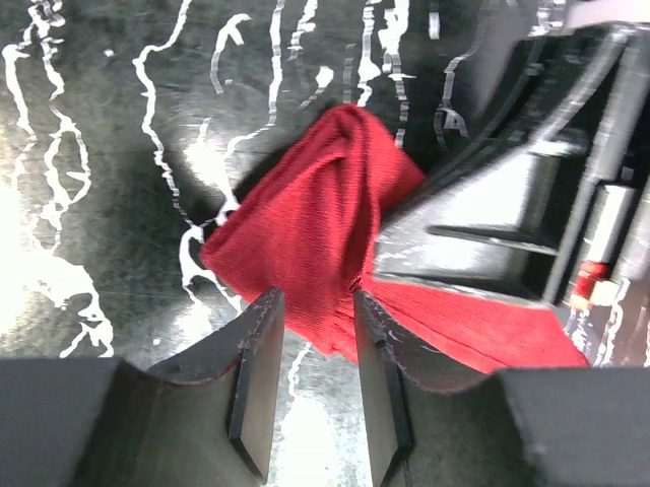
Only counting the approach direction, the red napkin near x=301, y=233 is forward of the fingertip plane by two centimetres.
